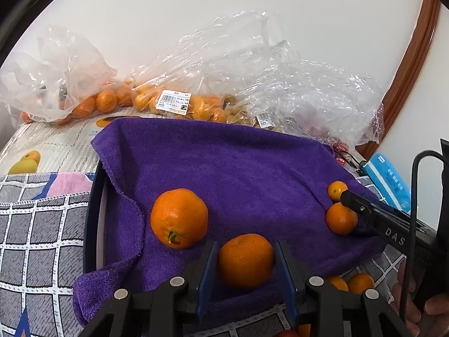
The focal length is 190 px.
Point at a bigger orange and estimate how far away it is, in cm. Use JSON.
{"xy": [179, 218], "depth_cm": 11.6}
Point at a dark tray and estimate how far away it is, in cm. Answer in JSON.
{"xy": [93, 216], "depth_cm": 10.1}
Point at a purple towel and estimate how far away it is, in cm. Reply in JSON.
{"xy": [236, 173], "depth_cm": 22.6}
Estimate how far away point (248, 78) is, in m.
0.301
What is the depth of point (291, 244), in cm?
18.1
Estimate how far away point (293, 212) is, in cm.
21.4
